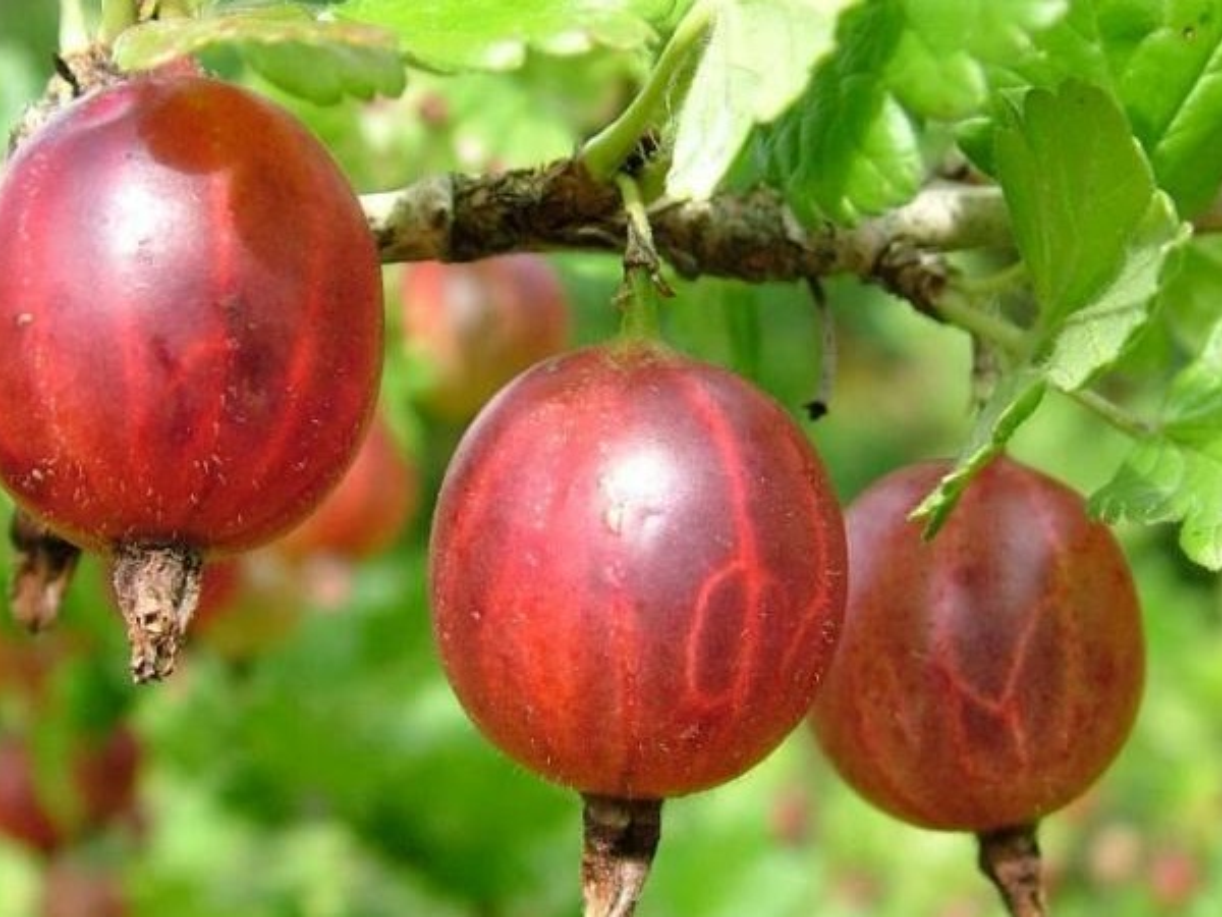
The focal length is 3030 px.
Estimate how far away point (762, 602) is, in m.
0.135
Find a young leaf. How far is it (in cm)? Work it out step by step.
Location: (1084, 227)
Edge pixels: (1068, 84), (1100, 365)
Size in the image = sqrt((1100 - 1068)^2 + (365 - 84)^2) = 283 px
Real size ≈ 1.3 cm
Depth = focal length * real size / size in the image = 3030 * 1.3 / 283 = 13.9 cm
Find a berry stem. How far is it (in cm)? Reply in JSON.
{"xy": [640, 267], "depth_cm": 14.5}
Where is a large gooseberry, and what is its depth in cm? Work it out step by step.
Location: (170, 333)
Edge pixels: (145, 679), (182, 76)
Size in the image = sqrt((182 - 145)^2 + (679 - 76)^2) = 604 px
Real size ≈ 2.6 cm
Depth = focal length * real size / size in the image = 3030 * 2.6 / 604 = 13.0 cm
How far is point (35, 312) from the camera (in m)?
0.131
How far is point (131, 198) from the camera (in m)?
0.132
